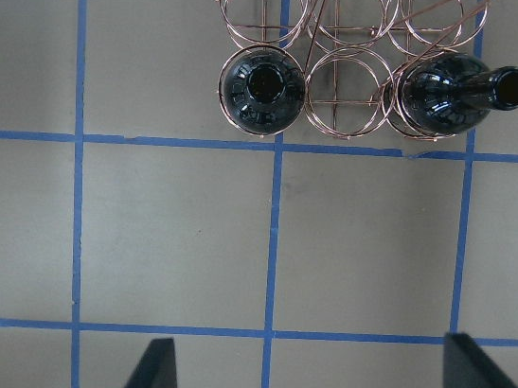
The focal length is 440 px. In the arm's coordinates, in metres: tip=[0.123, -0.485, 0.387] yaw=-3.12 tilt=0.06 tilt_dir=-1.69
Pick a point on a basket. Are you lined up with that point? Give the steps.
Basket: pixel (348, 52)
Where the gripper would land: (282, 220)
Gap right in the picture ≈ 0.084 m
Gap up in the picture ≈ 0.204 m
Picture right, in the arm's axes = (cos(yaw), sin(yaw)) = (cos(-3.12), sin(-3.12)) = (-1.000, -0.022)
Picture up, in the arm's axes = (-sin(yaw), cos(yaw)) = (0.022, -1.000)
Move = gap right × picture right + gap up × picture up = 0.084 × (-1.000, -0.022) + 0.204 × (0.022, -1.000) = (-0.080, -0.206) m
New position = tip + move = (0.123, -0.485) + (-0.080, -0.206) = (0.043, -0.691) m
Length of the move = √((-0.080)² + (-0.206)²) = 0.221 m
Lined up (within 0.02 m)? 0.221 ≥ 0.02, so no
